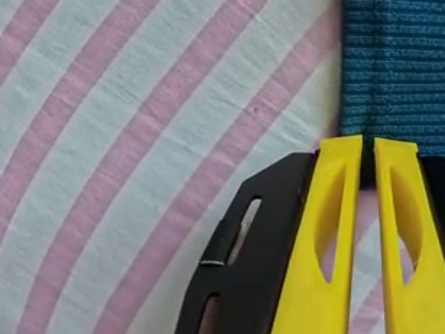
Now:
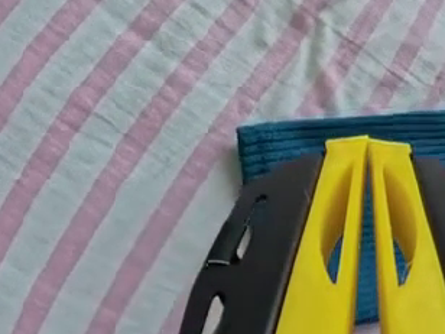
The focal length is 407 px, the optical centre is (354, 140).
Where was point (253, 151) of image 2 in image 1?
out of view
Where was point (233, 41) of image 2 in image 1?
out of view
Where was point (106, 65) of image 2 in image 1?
out of view
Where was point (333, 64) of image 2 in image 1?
out of view
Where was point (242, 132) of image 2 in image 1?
out of view
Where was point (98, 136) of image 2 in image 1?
out of view
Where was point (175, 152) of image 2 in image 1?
out of view
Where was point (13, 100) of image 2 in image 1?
out of view
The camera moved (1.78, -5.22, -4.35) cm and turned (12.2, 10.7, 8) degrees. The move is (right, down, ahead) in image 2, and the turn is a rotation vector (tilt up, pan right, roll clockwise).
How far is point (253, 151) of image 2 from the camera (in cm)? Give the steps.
Same point in image 1: out of view, so can't triangulate
Depth ≈ 21.3 cm
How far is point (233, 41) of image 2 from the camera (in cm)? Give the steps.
Same point in image 1: out of view, so can't triangulate
Depth ≈ 21.6 cm
